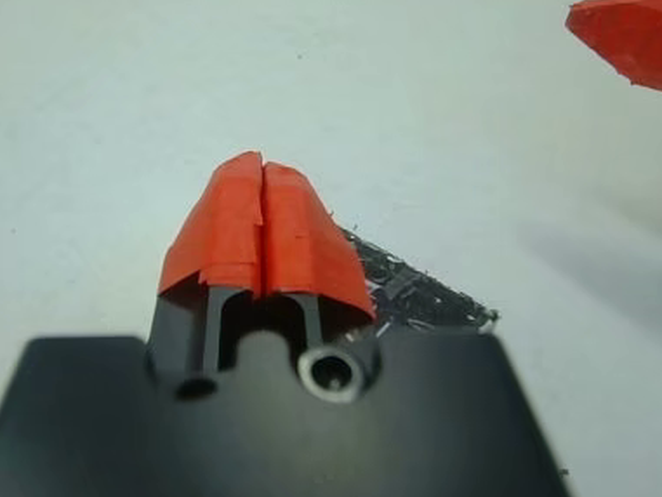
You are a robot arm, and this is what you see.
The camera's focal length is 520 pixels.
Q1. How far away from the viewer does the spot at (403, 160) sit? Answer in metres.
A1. 0.258 metres

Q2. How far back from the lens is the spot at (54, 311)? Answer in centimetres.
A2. 15.5 centimetres

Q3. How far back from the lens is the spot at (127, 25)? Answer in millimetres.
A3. 317 millimetres

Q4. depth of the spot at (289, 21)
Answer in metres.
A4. 0.368 metres

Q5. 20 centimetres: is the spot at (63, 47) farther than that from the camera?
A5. yes

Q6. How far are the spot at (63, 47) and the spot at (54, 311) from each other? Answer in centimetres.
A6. 19.8 centimetres

